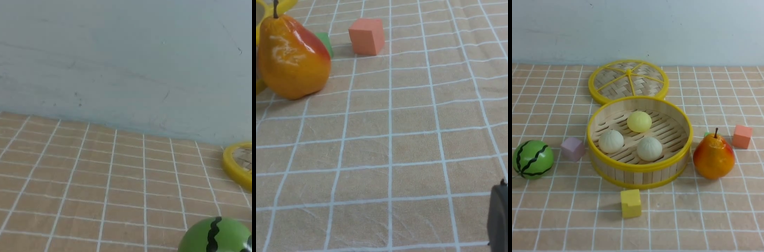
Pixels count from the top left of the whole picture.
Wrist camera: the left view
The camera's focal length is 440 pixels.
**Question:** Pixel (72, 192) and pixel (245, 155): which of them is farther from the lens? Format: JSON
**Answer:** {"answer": "pixel (245, 155)"}

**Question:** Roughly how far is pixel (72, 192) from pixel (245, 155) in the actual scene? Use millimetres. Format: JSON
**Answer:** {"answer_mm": 295}

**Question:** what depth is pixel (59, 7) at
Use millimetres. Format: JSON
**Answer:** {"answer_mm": 660}

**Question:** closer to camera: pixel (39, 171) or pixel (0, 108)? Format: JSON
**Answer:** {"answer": "pixel (39, 171)"}

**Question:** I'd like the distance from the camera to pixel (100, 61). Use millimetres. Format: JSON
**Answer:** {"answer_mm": 687}

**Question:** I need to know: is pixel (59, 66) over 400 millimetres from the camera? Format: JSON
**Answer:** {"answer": true}

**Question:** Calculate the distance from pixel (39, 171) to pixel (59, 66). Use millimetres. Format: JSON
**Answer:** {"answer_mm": 200}

